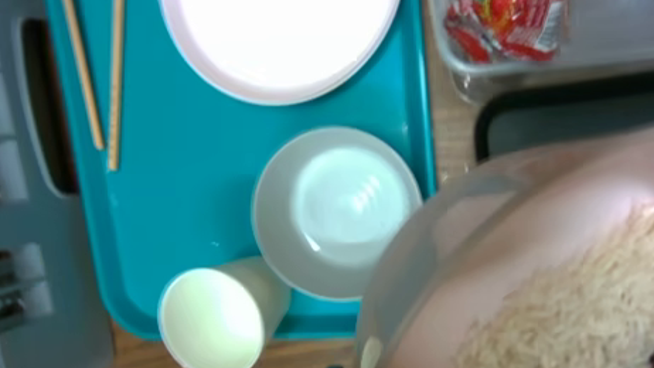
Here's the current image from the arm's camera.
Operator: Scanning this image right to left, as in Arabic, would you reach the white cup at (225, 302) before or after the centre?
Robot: after
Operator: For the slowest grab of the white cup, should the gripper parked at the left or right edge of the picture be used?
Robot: right
